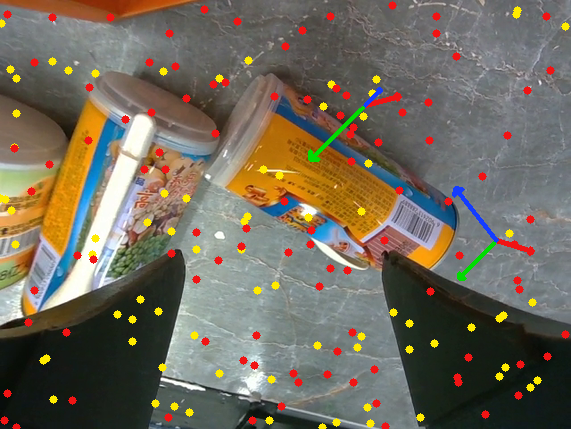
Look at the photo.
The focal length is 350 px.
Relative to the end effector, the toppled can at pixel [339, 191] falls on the right.
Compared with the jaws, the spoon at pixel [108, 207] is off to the left.
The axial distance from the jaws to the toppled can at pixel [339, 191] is 4.2 cm.
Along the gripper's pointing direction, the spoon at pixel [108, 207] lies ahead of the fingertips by 2.3 cm.
